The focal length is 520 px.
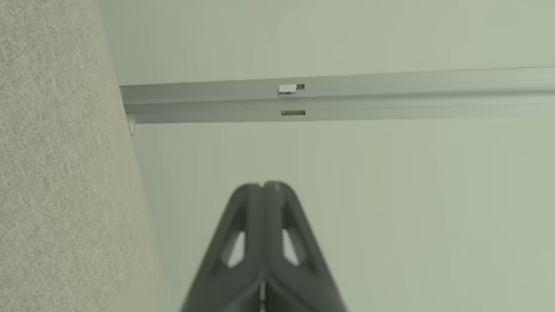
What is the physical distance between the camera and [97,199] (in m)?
0.338

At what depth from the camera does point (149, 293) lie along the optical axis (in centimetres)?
43.2

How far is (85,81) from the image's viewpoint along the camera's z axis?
0.332 meters

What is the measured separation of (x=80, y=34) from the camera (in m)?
0.327

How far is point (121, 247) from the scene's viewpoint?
0.374 m

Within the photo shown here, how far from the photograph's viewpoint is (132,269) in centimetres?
39.3

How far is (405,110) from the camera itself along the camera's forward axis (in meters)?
0.722

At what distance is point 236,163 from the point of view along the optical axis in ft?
2.521

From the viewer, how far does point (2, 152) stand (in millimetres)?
238
